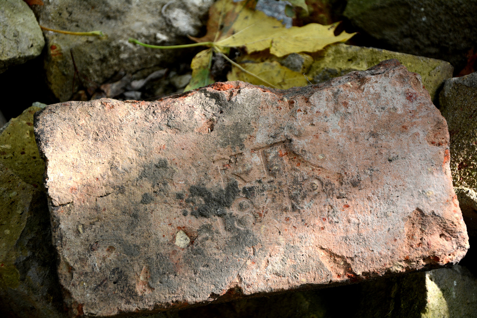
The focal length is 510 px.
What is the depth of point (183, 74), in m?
0.373
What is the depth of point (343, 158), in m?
0.263
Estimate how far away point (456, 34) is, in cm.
35.0
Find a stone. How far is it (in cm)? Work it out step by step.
Location: (373, 56)
Edge pixels: (315, 59), (451, 73)
Size in pixels = sqrt((451 - 315)^2 + (73 - 59)^2) = 137 px
Physical size ≈ 9.2 cm
Distance from the camera = focal length * physical size / size in pixels = 510 * 9.2 / 137 = 34.2 cm
